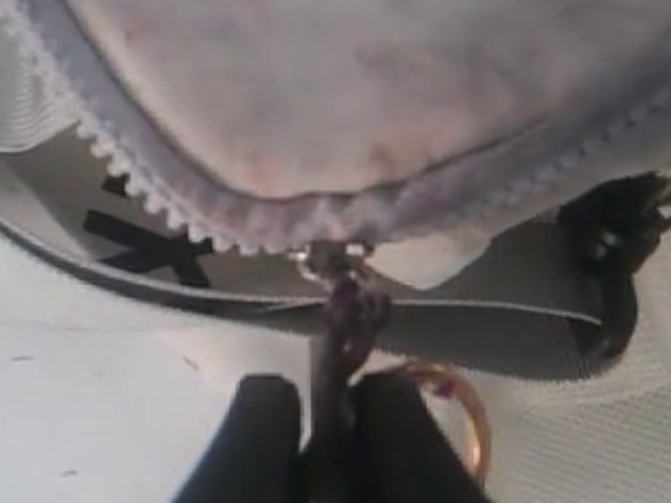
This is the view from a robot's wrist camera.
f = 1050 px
<question>In this image, is point (271, 422) over 1.7 inches away from the camera? Write 1 for yes and 0 for no.</question>
<answer>1</answer>
<question>In this image, is point (80, 298) over 20 inches away from the camera? Write 1 for yes and 0 for no.</question>
<answer>0</answer>
<question>In this image, is point (288, 467) over 2 inches away from the camera? Write 1 for yes and 0 for no.</question>
<answer>1</answer>
<question>In this image, is point (127, 227) over 6 inches away from the camera? Write 1 for yes and 0 for no.</question>
<answer>1</answer>
<question>In this image, is point (35, 407) over 20 inches away from the camera? Write 1 for yes and 0 for no.</question>
<answer>0</answer>
